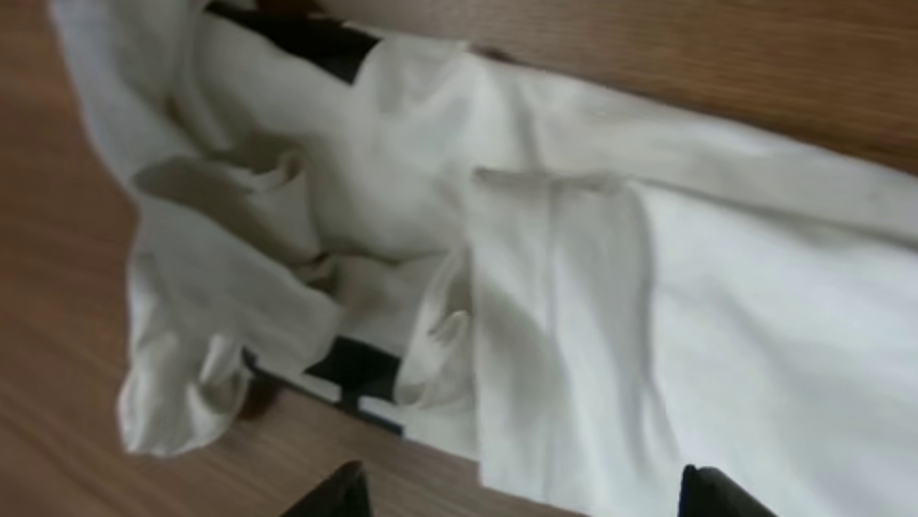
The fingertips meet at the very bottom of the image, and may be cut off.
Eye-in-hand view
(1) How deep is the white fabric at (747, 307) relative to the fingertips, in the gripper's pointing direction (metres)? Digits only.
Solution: 0.088
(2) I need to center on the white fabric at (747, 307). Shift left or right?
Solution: right
